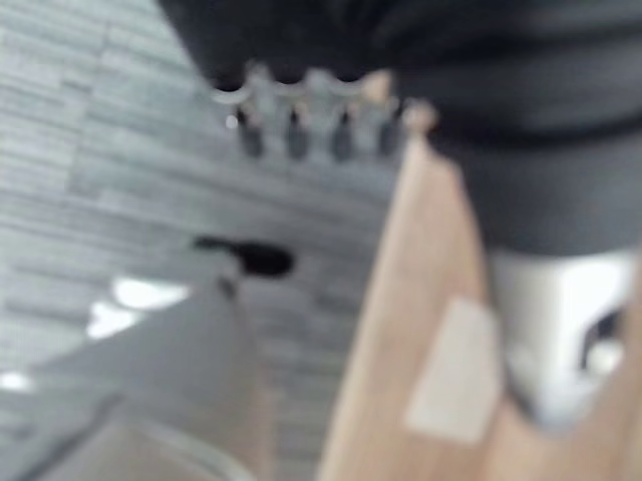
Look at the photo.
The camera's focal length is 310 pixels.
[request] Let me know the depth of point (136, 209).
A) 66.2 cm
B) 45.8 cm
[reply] A)
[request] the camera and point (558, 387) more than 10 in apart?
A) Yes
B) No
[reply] B)
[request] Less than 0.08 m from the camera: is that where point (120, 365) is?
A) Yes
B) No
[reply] B)
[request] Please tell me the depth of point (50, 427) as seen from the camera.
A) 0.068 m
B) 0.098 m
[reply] B)
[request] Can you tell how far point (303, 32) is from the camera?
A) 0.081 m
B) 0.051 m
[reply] A)
